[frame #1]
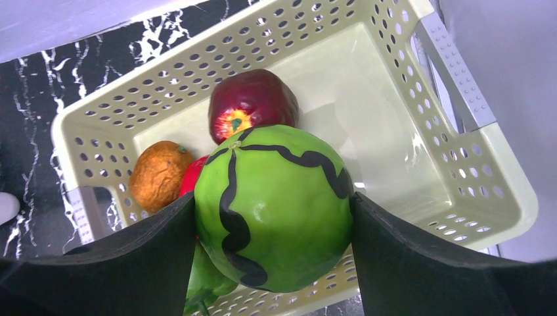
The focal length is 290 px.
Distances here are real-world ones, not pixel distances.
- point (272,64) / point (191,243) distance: 207 mm.
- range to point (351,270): 205 mm.
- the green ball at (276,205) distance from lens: 108 mm.
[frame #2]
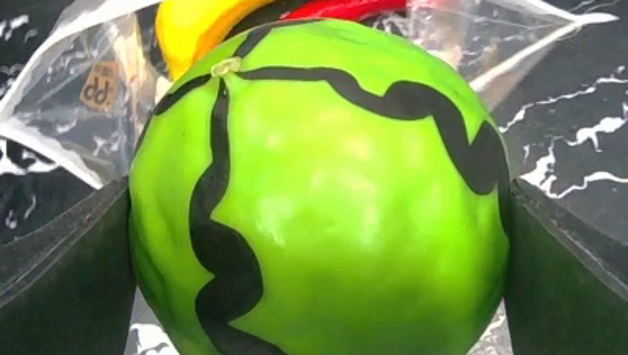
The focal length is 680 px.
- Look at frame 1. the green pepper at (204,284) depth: 216 mm.
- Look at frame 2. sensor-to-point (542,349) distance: 115 mm.
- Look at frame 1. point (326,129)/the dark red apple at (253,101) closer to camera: The dark red apple at (253,101).
